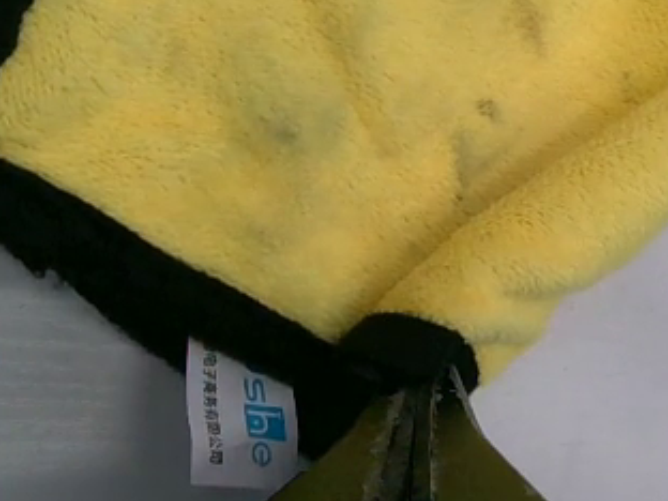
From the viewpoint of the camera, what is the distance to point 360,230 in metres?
0.145

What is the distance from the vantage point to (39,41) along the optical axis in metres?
0.122

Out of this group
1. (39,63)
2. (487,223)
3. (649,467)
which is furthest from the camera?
(649,467)

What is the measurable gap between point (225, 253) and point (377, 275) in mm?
27

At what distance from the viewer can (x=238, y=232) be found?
0.446 ft

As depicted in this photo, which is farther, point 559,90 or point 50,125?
point 559,90

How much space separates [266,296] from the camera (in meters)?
0.138

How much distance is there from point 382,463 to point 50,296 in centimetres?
5.9

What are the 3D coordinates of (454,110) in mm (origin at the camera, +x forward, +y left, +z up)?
(152, -22, 26)

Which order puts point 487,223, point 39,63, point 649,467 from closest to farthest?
point 39,63, point 487,223, point 649,467

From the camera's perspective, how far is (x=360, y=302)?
5.73 inches

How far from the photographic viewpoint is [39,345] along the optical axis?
0.429ft

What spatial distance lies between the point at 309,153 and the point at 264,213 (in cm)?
1.3

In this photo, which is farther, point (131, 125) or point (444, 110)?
point (444, 110)

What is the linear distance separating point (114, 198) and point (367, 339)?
0.145 ft

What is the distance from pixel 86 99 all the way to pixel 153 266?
1.01 inches

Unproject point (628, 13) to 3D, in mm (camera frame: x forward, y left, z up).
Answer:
(161, -59, 48)

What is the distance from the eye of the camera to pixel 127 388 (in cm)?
13.6

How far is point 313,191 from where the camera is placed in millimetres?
142

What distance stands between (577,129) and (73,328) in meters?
0.096

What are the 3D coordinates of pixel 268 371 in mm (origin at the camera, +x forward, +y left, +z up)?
(137, 10, -19)

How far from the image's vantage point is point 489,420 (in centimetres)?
16.8

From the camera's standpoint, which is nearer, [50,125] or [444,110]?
[50,125]
